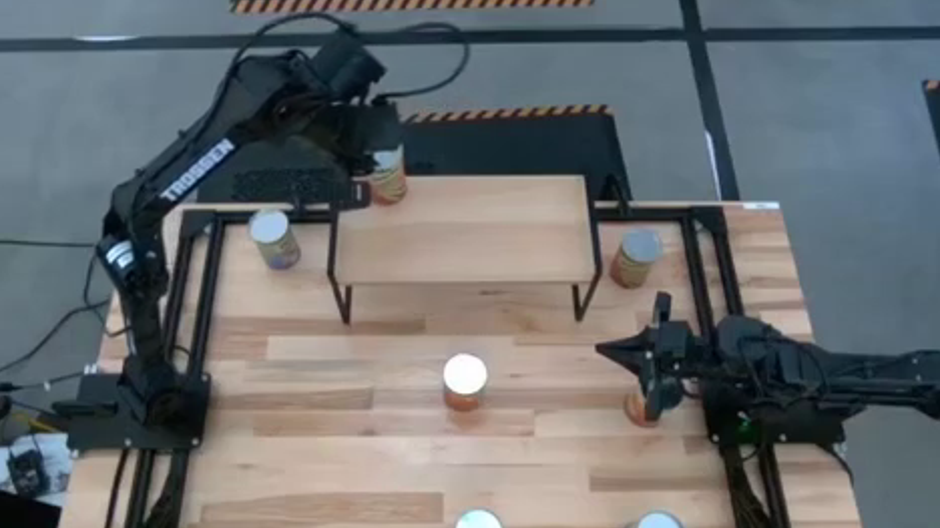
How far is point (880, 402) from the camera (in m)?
0.888
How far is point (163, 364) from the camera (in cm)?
89.0
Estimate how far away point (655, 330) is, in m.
0.907
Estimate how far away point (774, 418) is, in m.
0.937
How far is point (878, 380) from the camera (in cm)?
82.5
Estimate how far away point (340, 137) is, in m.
0.769
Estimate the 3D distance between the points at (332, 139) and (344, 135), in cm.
1.6
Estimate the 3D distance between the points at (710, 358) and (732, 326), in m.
0.077
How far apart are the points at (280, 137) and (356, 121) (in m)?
0.106
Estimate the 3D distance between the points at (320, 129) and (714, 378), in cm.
60.9
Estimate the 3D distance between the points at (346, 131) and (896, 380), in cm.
76.6
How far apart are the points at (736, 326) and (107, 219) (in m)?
0.755
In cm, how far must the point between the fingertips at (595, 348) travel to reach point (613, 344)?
2.7
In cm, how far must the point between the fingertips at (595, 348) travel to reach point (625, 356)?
4.7
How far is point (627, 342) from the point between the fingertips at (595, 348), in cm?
4.7
